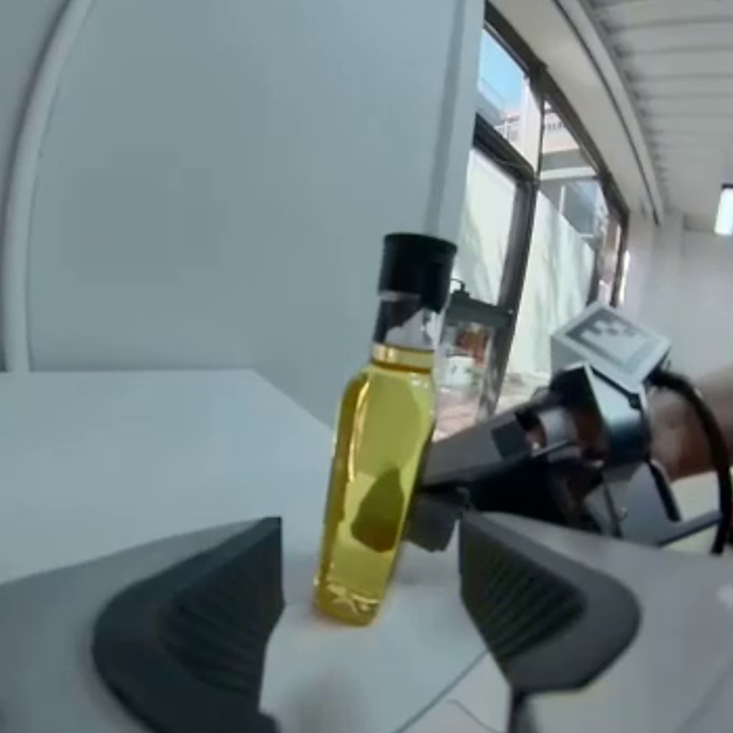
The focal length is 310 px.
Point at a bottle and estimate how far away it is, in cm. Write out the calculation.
Position in the image: (384, 421)
Endpoints: (337, 419), (427, 437)
Size in pixels = √((427 - 337)² + (437 - 419)²) = 92 px
Actual size ≈ 4.3 cm
Distance = focal length × actual size / size in pixels = 310 × 4.3 / 92 = 14.5 cm
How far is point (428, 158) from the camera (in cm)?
74.5
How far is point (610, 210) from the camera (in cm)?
245.1
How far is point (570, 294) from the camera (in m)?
2.24
